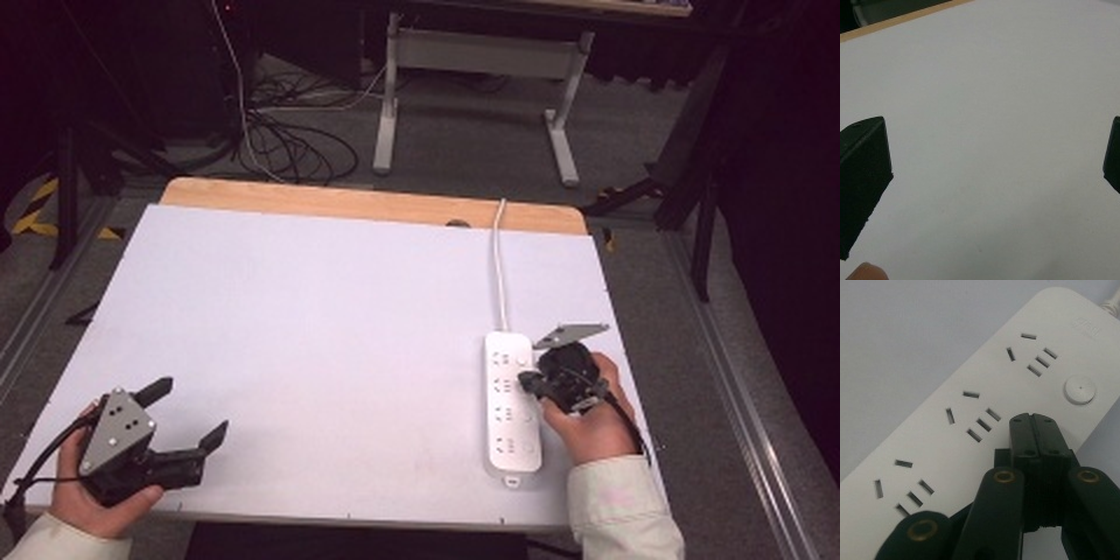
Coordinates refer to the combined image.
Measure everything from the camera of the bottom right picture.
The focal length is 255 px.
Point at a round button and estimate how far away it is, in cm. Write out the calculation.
Pixel: (1078, 391)
Endpoints: (1064, 390), (1096, 390)
Size in the image = 1096 − 1064 = 32 px
True size ≈ 1.4 cm
Depth = focal length × true size / size in the image = 255 × 1.4 / 32 = 11.2 cm
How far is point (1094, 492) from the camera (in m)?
0.064
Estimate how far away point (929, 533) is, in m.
0.055
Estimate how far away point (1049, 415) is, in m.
0.115
